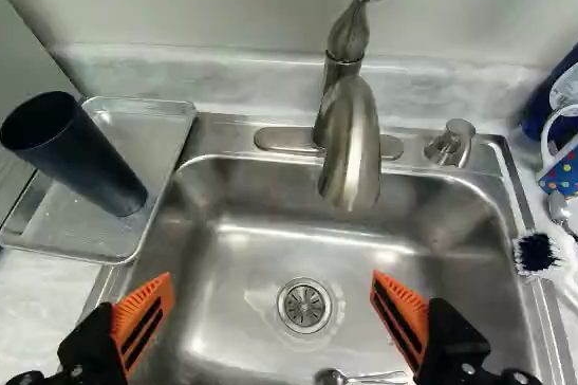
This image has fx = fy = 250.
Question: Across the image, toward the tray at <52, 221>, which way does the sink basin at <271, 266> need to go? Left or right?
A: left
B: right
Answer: A

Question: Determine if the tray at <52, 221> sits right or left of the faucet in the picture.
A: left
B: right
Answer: A

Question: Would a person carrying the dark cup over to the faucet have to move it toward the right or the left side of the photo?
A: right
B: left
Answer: A

